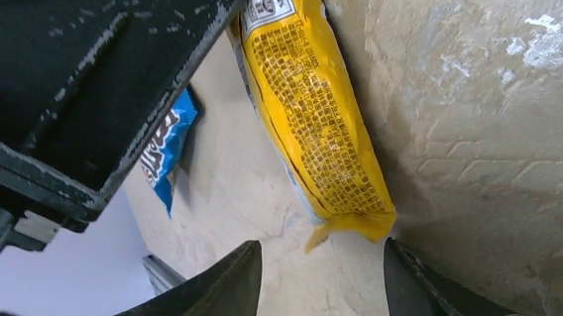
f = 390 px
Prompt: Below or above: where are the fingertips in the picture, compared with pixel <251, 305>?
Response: Above.

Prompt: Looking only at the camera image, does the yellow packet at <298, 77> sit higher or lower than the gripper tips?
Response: Higher.

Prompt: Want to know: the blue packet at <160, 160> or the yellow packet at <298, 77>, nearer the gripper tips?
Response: The yellow packet.

